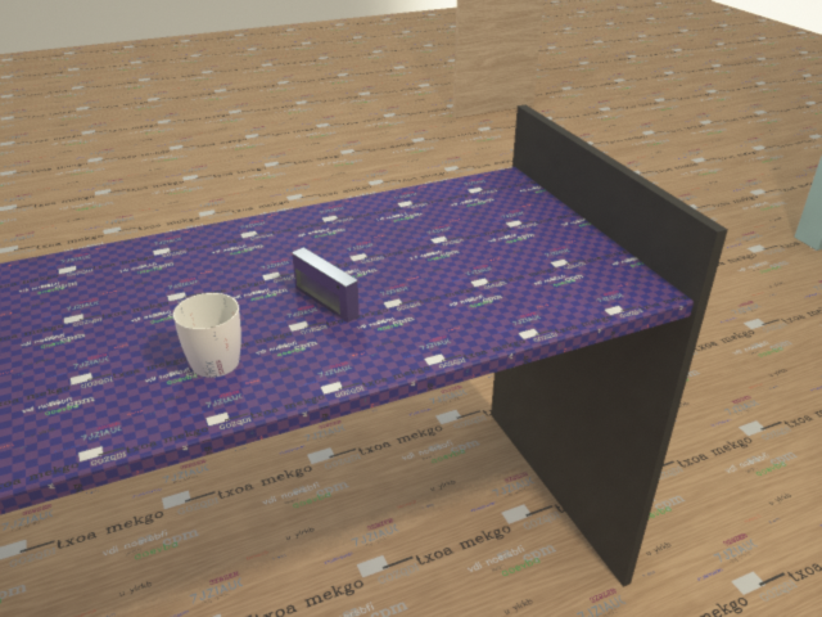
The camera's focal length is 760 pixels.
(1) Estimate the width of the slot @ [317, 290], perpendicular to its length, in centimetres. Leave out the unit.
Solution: 3.3
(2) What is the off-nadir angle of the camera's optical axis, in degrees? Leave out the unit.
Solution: 55
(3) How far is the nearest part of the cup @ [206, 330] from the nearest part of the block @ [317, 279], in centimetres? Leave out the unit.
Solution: 15.6
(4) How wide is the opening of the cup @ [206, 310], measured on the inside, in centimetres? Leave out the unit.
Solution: 8.4
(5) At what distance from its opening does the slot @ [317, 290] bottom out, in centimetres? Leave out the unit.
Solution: 0.8
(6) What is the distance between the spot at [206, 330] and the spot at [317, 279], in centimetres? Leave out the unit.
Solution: 23.0
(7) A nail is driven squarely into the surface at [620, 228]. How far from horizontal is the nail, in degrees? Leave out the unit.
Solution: 0
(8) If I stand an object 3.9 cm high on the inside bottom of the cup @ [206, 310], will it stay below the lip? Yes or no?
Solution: yes
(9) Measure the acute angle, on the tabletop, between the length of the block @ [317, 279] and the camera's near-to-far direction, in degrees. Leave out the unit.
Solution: 44
